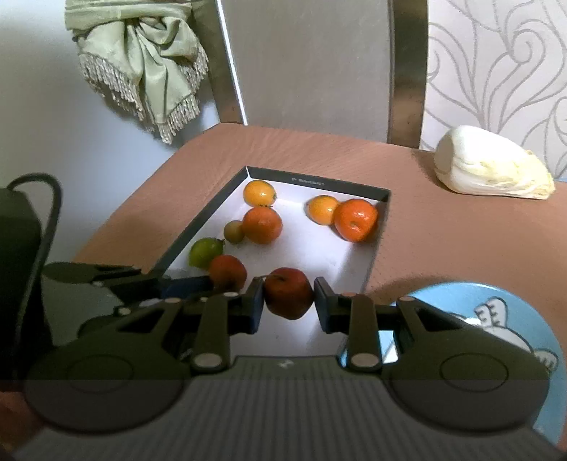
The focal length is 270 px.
The estimated distance from the spot at pixel (140, 55) to the blue plate at (481, 314) is 55.3 cm.
In this image, the depth of the blue plate at (481, 314) is roughly 16.8 cm.
The camera is separated from the spot at pixel (433, 71) by 34.1 cm.
Between the spot at pixel (469, 254) and the spot at pixel (140, 55), the lens is nearest to the spot at pixel (469, 254).
Of the spot at pixel (382, 178) and the spot at pixel (408, 216), the lower depth value goes to the spot at pixel (408, 216).
In the comparison between the spot at pixel (316, 141) and the spot at pixel (297, 237), the closer to the camera is the spot at pixel (297, 237).
